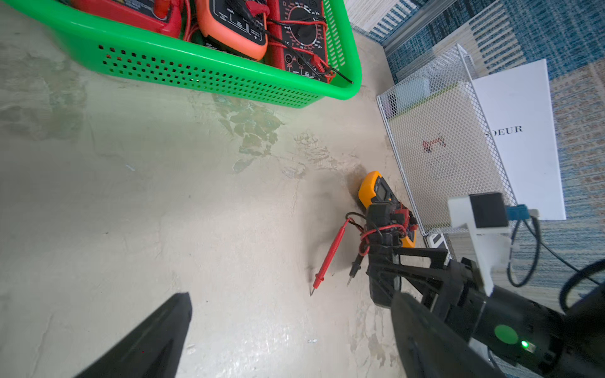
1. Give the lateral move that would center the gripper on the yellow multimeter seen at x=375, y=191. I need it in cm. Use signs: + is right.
14.1
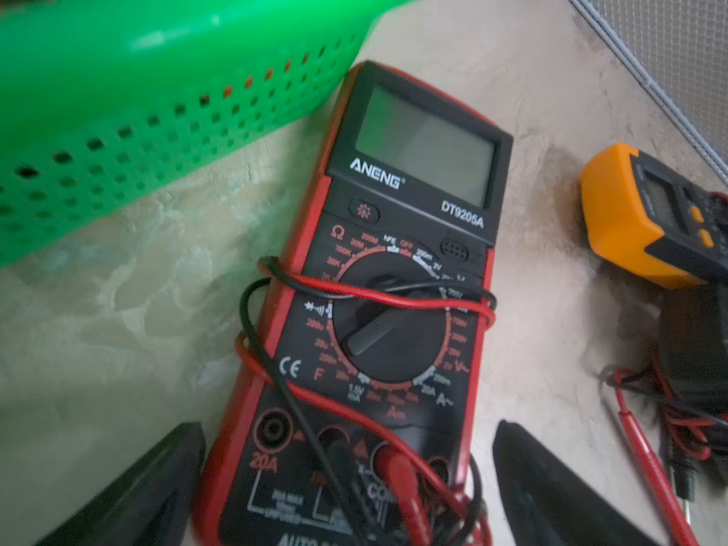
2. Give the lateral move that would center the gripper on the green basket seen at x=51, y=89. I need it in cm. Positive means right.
-5.7
